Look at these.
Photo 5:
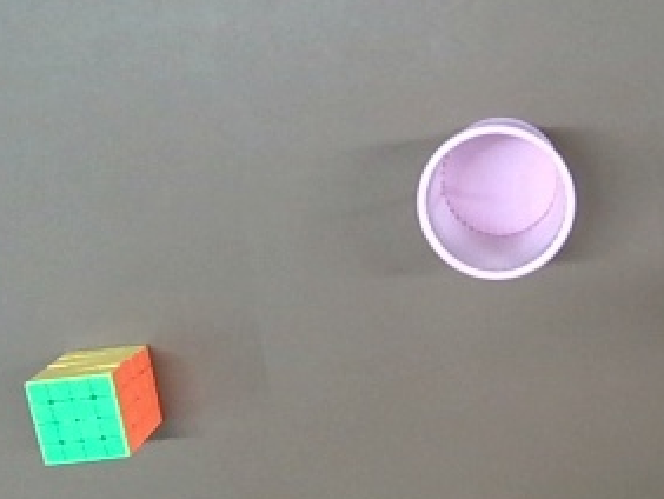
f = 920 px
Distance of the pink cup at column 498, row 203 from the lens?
60.6 cm
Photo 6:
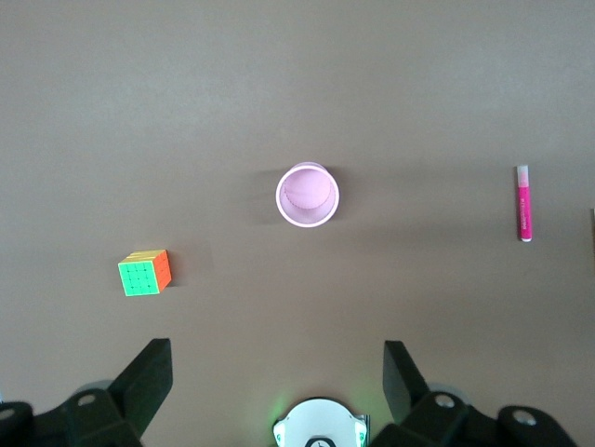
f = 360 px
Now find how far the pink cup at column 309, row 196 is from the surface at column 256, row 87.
19.4 cm
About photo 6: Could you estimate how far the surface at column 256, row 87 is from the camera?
57.2 cm
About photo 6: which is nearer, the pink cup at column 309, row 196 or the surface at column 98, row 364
The pink cup at column 309, row 196
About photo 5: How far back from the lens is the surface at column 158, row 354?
68.7 cm
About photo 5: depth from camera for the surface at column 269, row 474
69.2 cm
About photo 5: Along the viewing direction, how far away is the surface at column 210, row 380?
68.4 cm
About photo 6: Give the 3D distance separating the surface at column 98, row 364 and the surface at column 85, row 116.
47.7 cm
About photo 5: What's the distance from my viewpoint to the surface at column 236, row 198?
65.0 cm
